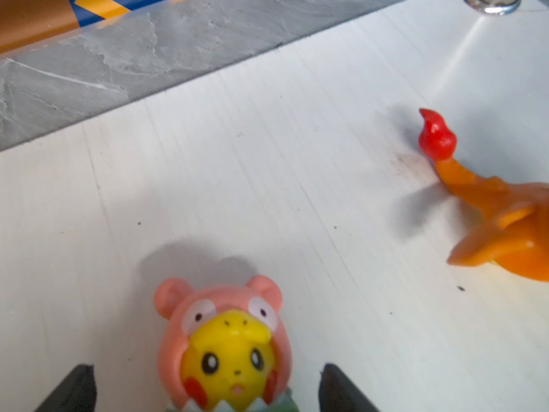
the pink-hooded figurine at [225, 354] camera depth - 8.6cm
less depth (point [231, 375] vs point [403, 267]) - Point [231, 375]
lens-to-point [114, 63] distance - 25.2cm
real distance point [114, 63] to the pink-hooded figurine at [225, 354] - 25.9cm
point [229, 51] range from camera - 27.2cm
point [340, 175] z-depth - 15.8cm
